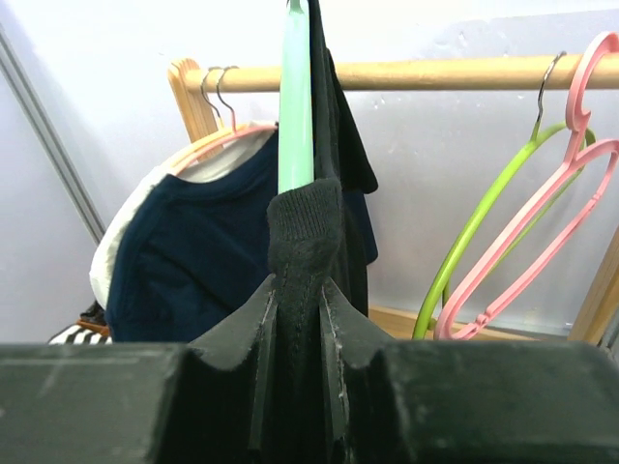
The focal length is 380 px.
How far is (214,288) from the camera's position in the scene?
0.525 metres

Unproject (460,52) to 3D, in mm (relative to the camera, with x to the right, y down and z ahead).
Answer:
(228, -268, 549)

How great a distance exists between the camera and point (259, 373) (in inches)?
2.90

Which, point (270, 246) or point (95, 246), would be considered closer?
point (270, 246)

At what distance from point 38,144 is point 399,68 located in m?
0.850

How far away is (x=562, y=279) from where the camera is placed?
2.352 feet

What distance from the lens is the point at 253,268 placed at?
1.801ft

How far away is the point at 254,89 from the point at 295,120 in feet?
1.117

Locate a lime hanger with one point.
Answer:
(481, 215)

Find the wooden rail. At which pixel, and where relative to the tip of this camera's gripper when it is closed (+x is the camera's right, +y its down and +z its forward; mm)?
(435, 72), offset (127, -173, 208)

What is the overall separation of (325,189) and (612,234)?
0.730 metres

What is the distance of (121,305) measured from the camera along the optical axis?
44.6 centimetres

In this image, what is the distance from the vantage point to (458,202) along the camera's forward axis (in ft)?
2.258

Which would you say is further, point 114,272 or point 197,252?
point 197,252

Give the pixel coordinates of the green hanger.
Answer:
[296,106]

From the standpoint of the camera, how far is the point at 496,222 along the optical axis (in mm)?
689

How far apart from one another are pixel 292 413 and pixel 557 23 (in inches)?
24.21

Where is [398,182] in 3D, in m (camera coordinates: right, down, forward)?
(0.174, -0.100, 0.700)

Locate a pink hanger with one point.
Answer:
(542, 232)

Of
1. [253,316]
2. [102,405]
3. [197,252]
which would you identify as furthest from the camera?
[197,252]

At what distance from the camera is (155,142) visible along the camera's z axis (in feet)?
2.629
